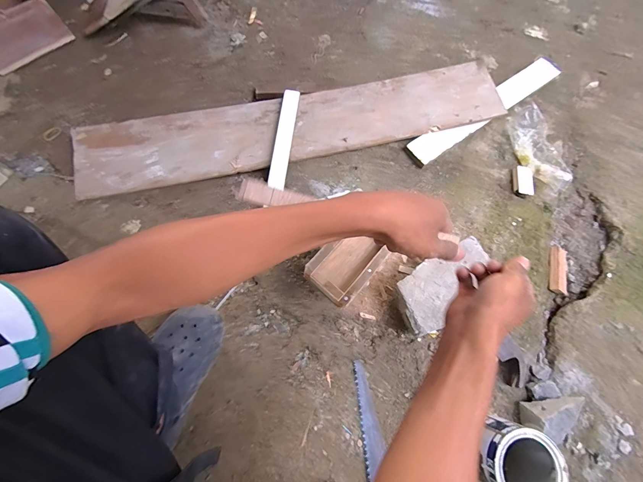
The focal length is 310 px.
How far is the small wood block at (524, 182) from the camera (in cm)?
74.0
